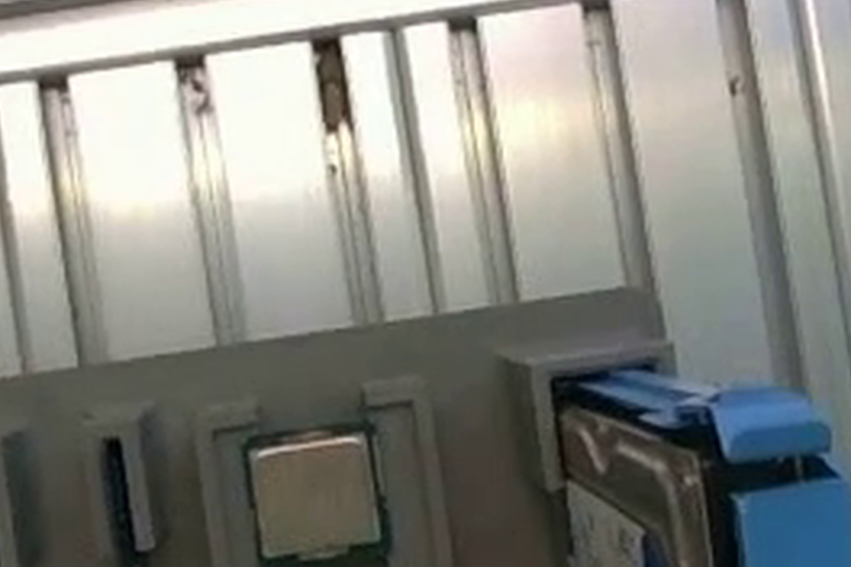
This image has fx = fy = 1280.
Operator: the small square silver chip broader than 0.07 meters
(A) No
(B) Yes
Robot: (A) No
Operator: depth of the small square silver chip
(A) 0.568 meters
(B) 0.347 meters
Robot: (B) 0.347 meters
